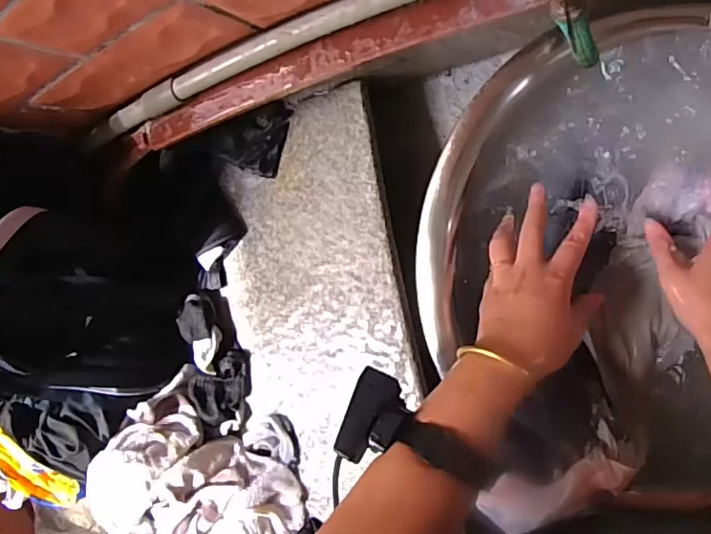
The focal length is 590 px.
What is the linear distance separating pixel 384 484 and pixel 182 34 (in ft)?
1.152

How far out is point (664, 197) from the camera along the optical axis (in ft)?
1.547

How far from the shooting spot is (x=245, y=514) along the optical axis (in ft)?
1.782

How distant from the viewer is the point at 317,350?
1.829 feet

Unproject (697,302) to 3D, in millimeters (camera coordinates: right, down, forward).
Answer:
(271, 31, 414)

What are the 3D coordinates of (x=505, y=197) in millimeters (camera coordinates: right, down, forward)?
(135, -63, 519)

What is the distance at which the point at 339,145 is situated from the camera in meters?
0.549

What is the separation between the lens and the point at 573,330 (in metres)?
0.439

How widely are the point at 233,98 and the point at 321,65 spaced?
0.282 feet

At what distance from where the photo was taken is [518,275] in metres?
0.461

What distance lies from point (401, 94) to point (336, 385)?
31.1 cm

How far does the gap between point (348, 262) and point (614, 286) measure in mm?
248

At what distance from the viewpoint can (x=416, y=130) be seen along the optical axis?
0.636 m

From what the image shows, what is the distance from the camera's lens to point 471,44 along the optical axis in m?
0.547

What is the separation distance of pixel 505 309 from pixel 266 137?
29.1cm

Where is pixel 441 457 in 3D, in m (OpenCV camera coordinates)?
(0.053, 0.127, 0.375)

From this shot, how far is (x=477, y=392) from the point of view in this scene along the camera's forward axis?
396 mm
